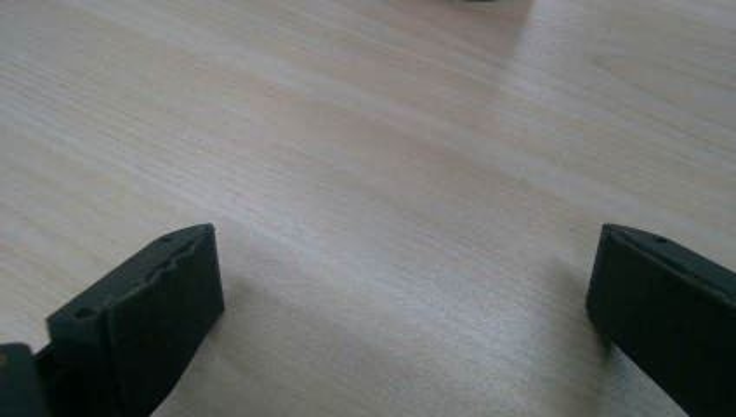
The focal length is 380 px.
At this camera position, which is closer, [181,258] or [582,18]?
[181,258]

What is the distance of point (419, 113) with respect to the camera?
130 millimetres

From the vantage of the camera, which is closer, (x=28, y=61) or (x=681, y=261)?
(x=681, y=261)

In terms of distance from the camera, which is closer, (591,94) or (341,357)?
(341,357)

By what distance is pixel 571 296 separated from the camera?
0.341 feet

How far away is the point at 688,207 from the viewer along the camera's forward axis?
0.116 meters

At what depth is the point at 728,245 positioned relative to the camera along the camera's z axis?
0.111 meters

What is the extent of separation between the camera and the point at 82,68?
0.138 metres

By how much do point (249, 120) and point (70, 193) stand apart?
59mm

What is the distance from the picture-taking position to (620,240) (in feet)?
0.250

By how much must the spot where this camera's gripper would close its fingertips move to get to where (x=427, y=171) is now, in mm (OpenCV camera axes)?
(11, -20, 8)

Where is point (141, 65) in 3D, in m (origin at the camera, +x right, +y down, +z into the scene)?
(-0.084, -0.054, 0.139)

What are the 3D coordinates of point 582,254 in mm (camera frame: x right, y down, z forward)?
(63, 13, 109)

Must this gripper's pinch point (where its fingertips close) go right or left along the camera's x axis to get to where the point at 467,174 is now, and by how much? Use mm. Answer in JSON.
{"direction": "right", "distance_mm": 23}

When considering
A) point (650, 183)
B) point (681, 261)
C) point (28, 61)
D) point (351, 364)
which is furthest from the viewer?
point (28, 61)

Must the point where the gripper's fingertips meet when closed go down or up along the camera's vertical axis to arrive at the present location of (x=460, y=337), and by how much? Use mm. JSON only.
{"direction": "down", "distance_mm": 25}

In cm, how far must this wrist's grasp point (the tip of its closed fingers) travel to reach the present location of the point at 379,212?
0.9

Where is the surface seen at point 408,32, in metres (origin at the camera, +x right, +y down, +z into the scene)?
(0.017, -0.069, 0.147)

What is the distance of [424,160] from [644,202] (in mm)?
70

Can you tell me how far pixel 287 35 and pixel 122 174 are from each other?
0.078 m

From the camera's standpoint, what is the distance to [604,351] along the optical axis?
97 mm

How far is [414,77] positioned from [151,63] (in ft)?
0.320

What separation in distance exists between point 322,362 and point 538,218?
0.247 feet

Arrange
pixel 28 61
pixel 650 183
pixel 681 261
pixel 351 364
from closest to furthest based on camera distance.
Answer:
1. pixel 681 261
2. pixel 351 364
3. pixel 650 183
4. pixel 28 61

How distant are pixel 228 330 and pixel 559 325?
0.290 feet

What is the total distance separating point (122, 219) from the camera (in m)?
0.112

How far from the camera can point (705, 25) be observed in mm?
150
